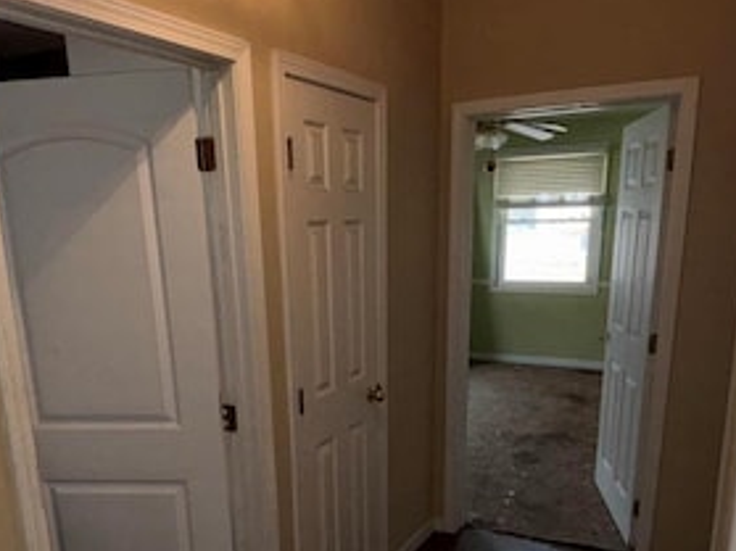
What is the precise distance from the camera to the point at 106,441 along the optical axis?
1.89 m

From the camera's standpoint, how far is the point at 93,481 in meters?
1.90

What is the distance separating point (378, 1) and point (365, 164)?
56 cm

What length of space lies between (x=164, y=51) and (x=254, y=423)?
3.17 feet

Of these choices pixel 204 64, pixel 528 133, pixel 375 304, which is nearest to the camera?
pixel 204 64

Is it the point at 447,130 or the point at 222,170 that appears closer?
the point at 222,170

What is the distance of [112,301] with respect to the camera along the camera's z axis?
6.10ft

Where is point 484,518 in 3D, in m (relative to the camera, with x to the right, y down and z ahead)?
(0.61, 1.31, 3.36)

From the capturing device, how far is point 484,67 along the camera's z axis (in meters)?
2.99

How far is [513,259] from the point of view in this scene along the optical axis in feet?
24.4

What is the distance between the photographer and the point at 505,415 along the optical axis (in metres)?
5.39

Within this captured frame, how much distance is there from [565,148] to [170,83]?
5.81m

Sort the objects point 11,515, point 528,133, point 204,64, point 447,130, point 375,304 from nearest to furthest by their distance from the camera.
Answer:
point 11,515
point 204,64
point 375,304
point 447,130
point 528,133

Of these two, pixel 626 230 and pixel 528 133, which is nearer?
pixel 626 230

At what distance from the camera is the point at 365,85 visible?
243cm

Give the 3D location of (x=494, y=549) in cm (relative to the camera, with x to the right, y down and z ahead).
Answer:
(60, 132, 299)

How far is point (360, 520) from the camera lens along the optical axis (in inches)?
98.0

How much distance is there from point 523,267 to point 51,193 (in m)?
6.08

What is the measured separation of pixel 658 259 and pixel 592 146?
4380mm

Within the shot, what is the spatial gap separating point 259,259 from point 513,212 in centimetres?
581

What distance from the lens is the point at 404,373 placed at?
2.85 metres

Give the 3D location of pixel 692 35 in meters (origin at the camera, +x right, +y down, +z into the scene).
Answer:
(1.16, -0.82, 2.64)

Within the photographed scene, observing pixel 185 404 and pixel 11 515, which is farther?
pixel 185 404
